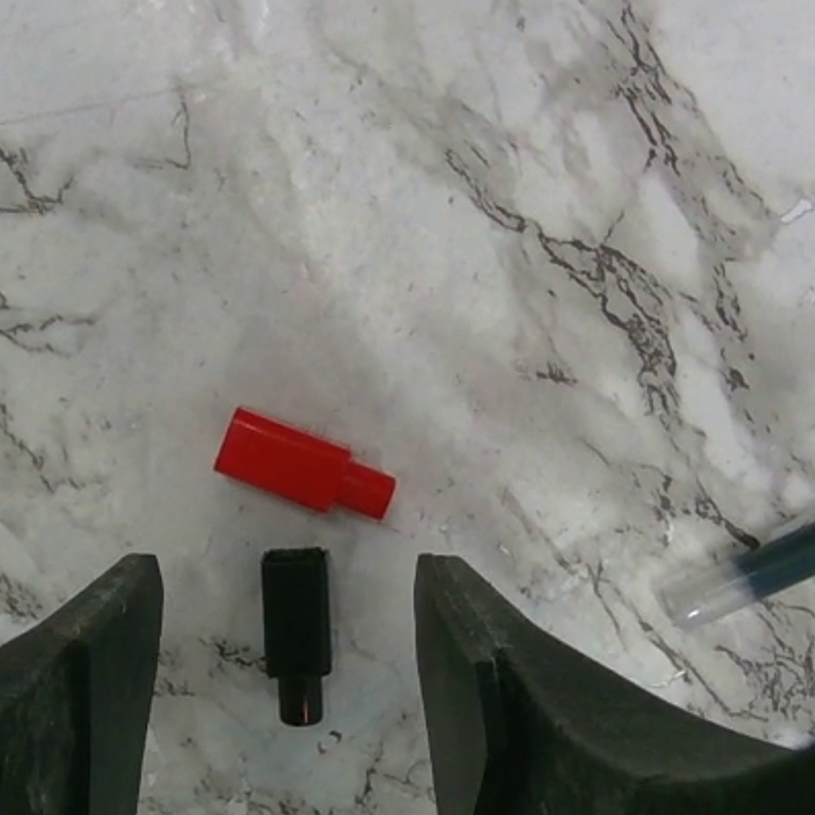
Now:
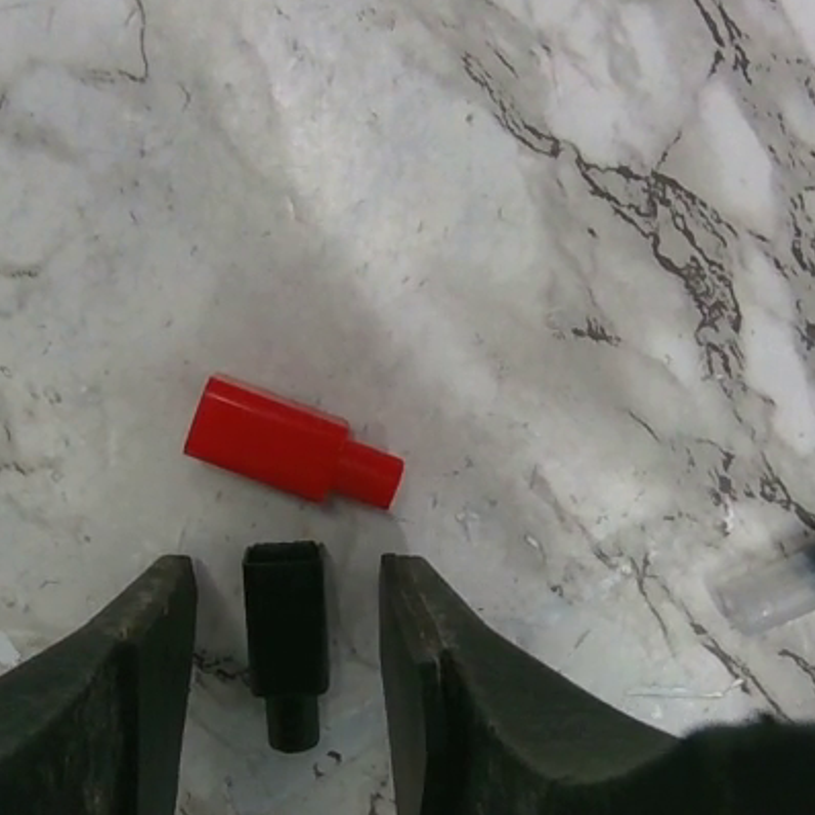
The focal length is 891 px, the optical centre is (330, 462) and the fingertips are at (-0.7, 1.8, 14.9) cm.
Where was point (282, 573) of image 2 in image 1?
[293, 574]
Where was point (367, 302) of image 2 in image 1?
[367, 347]
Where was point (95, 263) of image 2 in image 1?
[142, 314]
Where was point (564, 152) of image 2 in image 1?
[528, 228]
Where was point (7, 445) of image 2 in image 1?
[63, 464]
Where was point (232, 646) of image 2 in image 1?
[249, 637]
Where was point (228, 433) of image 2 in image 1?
[250, 454]
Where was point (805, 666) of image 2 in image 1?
[737, 660]
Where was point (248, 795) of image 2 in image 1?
[260, 769]
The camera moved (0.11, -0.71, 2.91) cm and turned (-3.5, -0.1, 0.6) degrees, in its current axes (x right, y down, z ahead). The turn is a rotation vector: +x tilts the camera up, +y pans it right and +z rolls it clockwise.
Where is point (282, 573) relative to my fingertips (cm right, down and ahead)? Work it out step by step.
In image 1: (293, 574)
Lens distortion: small
Without the rotation = (293, 574) rotated by (3.5, 0.1, -0.6) degrees = (296, 519)
Disparity in y = 519 - 573 = -54 px
Pixels from centre = 519 - 462 = 57 px
Depth = (focal length × move down - pixels from centre × move ahead) / disparity = (891 × (-0.71) - 57 × 2.91) / (-54) = (-632.61 - 165.87) / (-54) = -798.48 / (-54) = 14.8 cm
Right of the camera = (x - centre x) × depth / focal length = (282 - 330) × 14.8 / 891 = -0.8 cm
Down from the camera = (y - centre y) × depth / focal length = (573 - 462) × 14.8 / 891 = 1.8 cm
From the fingertips = (right, down, depth) - fingertips = (-0.8, 1.8, 14.8) - (-0.7, 1.8, 14.9) = (-0.1, 0.0, -0.1) cm
Would closing now pinch that exact spot? yes
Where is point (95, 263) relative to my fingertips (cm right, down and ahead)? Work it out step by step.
In image 1: (142, 314)
Lens distortion: small
Without the rotation = (142, 314) rotated by (3.5, 0.1, -0.6) degrees = (140, 259)
Disparity in x = 140 - 95 = 45 px
Pixels from centre = 140 - 330 = -190 px
Depth = (focal length × move right - pixels from centre × move ahead) / disparity = (891 × 0.11 - (-190) × 2.91) / 45 = (98.01 - (-552.9)) / 45 = 650.91 / 45 = 14.5 cm
Right of the camera = (x - centre x) × depth / focal length = (95 - 330) × 14.5 / 891 = -3.8 cm
Down from the camera = (y - centre y) × depth / focal length = (263 - 462) × 14.5 / 891 = -3.2 cm
From the fingertips = (right, down, depth) - fingertips = (-3.8, -3.2, 14.5) - (-0.7, 1.8, 14.9) = (-3.1, -5.0, -0.4) cm
Would closing now pinch that exact spot? no
